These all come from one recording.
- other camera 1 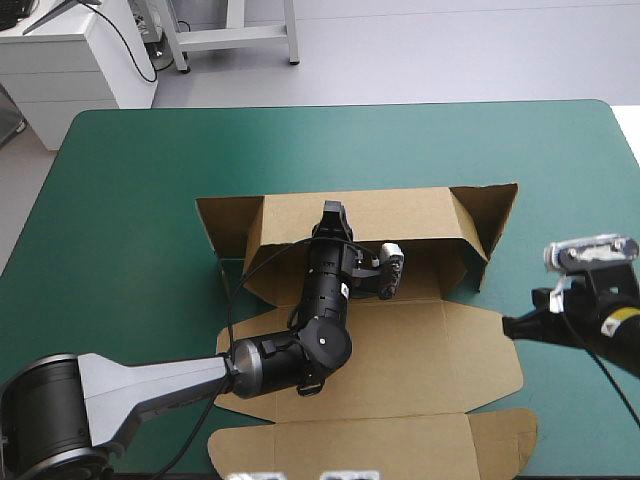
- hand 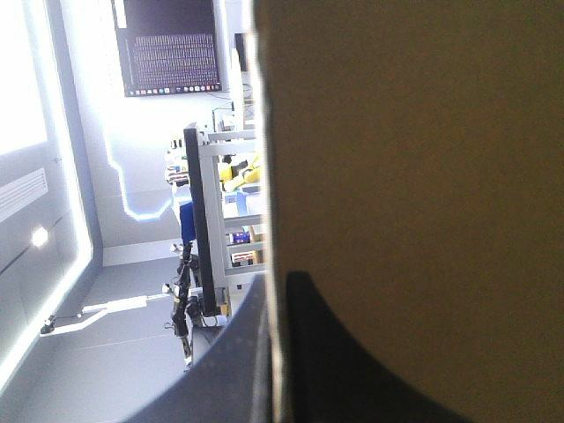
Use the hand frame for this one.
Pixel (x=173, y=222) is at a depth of 15.9ft.
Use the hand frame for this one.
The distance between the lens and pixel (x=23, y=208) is 12.0ft.
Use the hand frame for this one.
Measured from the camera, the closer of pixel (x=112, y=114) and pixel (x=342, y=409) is pixel (x=342, y=409).
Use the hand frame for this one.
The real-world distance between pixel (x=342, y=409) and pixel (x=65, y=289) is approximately 15.0ft.
